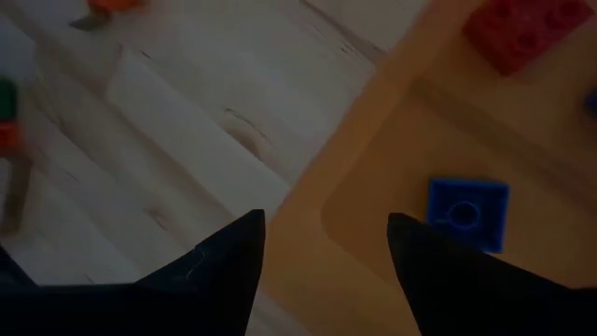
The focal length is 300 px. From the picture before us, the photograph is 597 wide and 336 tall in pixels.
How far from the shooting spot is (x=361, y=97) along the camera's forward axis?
167 mm

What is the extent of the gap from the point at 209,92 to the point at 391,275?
0.523ft

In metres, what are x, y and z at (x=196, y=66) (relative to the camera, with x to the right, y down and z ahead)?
(-0.069, -0.067, 0.197)

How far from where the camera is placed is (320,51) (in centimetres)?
17.1

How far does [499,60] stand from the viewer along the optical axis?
0.448 ft

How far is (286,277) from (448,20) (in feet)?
0.566

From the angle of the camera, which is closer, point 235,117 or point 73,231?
point 235,117

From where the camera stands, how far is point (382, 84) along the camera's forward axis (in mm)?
162

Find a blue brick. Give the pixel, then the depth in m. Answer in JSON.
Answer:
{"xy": [466, 213], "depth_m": 0.141}

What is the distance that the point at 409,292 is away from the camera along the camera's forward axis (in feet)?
0.292

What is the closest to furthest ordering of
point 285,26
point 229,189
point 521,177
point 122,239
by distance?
point 521,177 → point 285,26 → point 229,189 → point 122,239

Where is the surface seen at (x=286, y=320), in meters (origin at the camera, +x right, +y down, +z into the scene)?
(-0.010, 0.101, 0.200)

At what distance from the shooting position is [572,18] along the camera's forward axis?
4.61 inches

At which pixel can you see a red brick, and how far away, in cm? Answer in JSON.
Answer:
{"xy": [522, 28], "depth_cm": 12.3}

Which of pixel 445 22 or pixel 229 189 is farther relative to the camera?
pixel 229 189

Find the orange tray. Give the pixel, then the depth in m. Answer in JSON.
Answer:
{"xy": [410, 131], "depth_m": 0.161}

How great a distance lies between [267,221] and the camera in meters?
0.195

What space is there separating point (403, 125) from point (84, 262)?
0.278 meters

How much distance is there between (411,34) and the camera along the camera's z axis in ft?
0.508

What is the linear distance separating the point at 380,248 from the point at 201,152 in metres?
0.130
